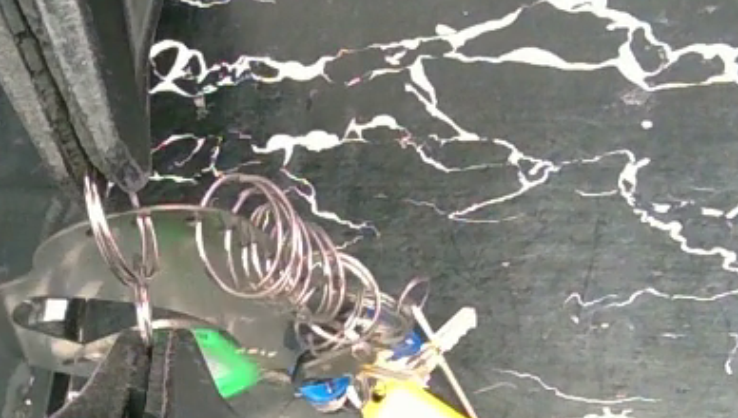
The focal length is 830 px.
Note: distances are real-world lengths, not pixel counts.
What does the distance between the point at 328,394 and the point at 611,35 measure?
16.9cm

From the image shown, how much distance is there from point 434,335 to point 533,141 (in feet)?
0.27

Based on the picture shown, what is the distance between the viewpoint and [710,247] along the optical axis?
299mm

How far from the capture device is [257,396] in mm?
301

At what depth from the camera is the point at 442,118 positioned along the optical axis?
330 millimetres

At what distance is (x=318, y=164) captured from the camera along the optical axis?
1.088 ft

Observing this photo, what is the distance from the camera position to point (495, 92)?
1.086ft

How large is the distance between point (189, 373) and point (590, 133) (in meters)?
0.24

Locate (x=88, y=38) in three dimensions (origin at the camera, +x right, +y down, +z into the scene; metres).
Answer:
(-0.040, -0.024, 0.113)

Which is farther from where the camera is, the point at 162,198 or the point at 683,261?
the point at 162,198

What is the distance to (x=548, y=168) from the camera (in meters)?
0.32

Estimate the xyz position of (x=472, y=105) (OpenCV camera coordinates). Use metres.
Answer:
(0.037, -0.039, 0.330)

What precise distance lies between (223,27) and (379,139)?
3.60 inches

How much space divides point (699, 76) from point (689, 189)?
1.68 inches

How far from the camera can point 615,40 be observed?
1.086 feet

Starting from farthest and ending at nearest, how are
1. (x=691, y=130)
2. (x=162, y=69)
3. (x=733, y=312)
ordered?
(x=162, y=69) > (x=691, y=130) > (x=733, y=312)

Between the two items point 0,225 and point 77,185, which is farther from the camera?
point 0,225

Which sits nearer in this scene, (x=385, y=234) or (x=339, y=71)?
(x=385, y=234)

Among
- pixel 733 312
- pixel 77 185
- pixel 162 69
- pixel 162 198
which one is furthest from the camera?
pixel 162 69

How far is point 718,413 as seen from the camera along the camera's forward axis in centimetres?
28.0

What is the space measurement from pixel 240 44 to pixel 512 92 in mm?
115

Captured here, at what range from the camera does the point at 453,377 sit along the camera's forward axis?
295mm

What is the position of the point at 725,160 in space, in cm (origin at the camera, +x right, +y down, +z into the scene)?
(11.7, -1.6, 30.9)
